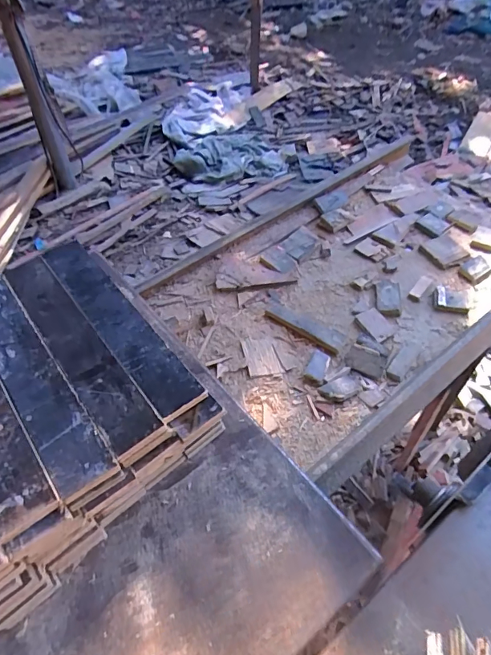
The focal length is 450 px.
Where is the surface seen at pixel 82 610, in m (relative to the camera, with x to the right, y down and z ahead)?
(-0.180, 0.311, 0.493)

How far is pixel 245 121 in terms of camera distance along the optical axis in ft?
8.764

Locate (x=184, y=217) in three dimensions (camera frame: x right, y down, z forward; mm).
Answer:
(-273, -497, 2016)

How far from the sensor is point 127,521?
0.555 meters

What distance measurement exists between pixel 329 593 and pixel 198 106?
270.0cm

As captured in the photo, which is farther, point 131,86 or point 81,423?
point 131,86

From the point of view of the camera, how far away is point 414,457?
103.9cm

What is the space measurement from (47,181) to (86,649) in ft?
6.188

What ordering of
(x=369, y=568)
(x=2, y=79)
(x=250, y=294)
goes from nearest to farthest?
(x=369, y=568) → (x=250, y=294) → (x=2, y=79)

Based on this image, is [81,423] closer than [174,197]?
Yes

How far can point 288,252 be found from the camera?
0.951m

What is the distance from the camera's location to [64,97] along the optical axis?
89.12 inches

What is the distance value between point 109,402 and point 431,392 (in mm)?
507

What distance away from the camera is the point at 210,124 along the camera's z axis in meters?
2.574

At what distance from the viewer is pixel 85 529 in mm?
505

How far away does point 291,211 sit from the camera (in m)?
1.024

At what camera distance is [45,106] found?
172.1cm

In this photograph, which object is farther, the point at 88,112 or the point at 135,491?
the point at 88,112

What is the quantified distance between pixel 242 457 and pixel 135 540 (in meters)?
0.164

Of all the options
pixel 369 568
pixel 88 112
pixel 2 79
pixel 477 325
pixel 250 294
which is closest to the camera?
pixel 369 568

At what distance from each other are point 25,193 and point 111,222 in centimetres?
38.9

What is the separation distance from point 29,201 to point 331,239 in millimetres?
1462

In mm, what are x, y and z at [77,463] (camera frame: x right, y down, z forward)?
(-181, 146, 482)
